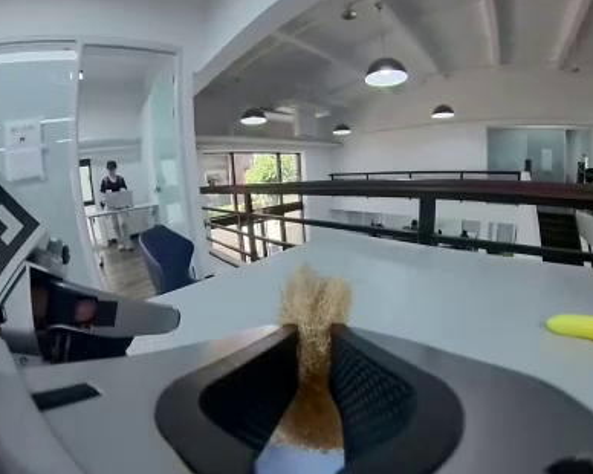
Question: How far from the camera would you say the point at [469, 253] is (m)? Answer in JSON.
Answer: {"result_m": 0.65}

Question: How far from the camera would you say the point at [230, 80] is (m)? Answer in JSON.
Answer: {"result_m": 4.67}

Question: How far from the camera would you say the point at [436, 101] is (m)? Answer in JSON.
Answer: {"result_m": 4.78}

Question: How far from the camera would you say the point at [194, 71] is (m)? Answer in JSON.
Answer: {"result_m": 1.95}

